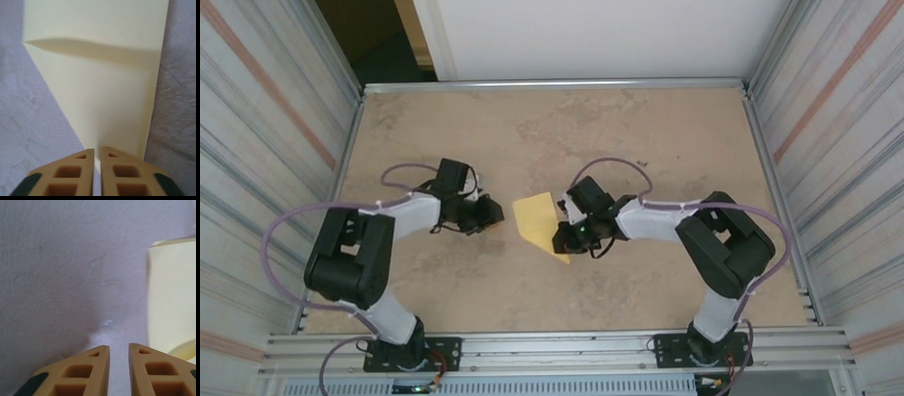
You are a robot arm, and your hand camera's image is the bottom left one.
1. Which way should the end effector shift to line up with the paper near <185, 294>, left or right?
right
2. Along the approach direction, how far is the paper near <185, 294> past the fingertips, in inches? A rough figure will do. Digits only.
2
